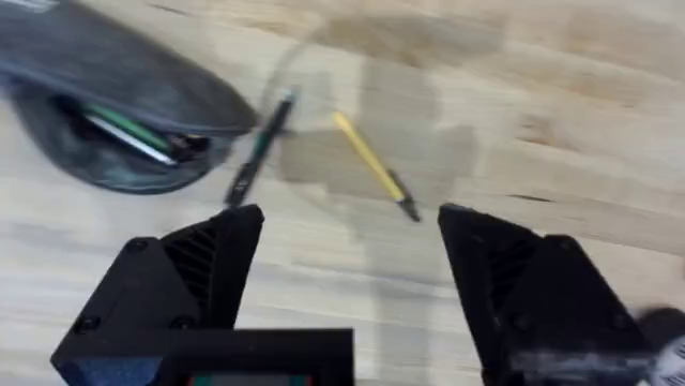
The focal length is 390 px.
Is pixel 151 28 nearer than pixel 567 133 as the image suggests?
Yes

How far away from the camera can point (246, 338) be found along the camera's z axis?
108 mm

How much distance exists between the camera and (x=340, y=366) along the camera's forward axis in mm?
102

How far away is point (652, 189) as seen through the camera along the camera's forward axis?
42.9cm

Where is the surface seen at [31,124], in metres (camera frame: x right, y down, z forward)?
(-0.233, -0.046, 0.288)

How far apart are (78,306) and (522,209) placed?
0.49 m

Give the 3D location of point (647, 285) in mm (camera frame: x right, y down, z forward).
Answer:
(358, 118, 467)

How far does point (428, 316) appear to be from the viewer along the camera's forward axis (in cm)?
45.8

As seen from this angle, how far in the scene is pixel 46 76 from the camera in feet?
0.89

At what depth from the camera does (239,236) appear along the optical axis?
0.597 ft

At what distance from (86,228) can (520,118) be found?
45.3 cm

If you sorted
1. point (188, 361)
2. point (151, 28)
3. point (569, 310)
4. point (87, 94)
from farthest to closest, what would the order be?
point (151, 28) > point (87, 94) > point (569, 310) > point (188, 361)

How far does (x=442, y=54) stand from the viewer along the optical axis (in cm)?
37.0

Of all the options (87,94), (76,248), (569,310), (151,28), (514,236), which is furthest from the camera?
(76,248)

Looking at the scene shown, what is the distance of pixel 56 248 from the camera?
1.312 ft

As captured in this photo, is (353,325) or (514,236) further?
(353,325)

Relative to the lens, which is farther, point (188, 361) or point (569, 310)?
point (569, 310)

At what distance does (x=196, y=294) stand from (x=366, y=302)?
323 millimetres

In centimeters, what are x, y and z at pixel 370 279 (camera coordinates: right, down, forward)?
(2.6, 10.3, 43.7)

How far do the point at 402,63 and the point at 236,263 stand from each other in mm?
268

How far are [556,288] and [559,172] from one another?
31.2 cm

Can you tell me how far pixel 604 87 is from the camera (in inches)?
15.37

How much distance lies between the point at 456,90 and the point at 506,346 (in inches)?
11.70
